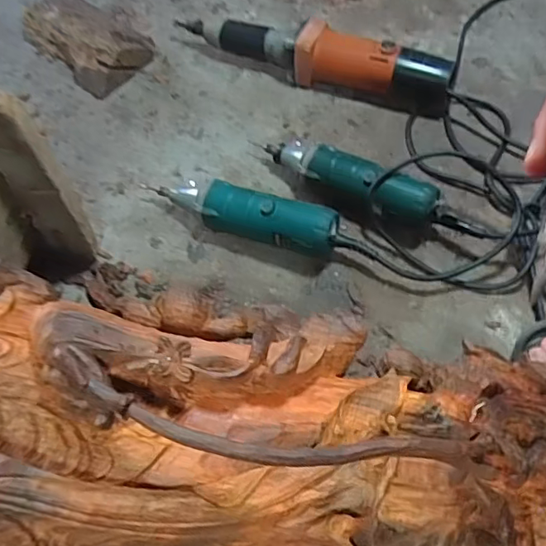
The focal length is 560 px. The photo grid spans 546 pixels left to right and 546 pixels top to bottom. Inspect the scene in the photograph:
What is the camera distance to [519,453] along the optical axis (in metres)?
0.277

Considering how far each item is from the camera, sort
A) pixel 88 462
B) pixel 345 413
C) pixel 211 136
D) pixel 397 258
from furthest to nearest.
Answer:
pixel 211 136, pixel 397 258, pixel 345 413, pixel 88 462

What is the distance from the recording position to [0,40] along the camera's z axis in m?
0.852

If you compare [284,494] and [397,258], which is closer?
[284,494]

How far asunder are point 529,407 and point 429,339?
0.270m

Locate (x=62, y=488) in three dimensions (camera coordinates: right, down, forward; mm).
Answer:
(-94, 96, 249)

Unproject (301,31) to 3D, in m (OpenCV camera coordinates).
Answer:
(0.036, -0.305, 0.701)

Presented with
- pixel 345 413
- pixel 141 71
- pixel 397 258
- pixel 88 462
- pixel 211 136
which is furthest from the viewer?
pixel 141 71

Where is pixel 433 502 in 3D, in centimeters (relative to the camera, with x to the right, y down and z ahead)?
(8.8, 12.6, 30.7)

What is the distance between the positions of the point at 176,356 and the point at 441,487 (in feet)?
0.543

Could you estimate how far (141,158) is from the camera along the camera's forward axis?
2.305 feet

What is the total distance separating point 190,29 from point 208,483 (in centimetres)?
67.9

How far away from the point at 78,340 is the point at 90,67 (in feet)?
1.979

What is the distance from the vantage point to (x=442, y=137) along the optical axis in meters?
0.688

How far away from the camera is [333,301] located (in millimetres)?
574

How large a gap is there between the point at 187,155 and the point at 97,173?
0.114 metres

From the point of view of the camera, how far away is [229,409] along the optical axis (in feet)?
0.959

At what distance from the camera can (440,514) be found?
0.304m

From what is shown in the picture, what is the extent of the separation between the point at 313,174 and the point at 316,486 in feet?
1.305

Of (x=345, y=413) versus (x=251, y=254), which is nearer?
(x=345, y=413)

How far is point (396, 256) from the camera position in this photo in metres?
0.602

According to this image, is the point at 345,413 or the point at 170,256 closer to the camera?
the point at 345,413

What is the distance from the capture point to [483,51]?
0.765 m
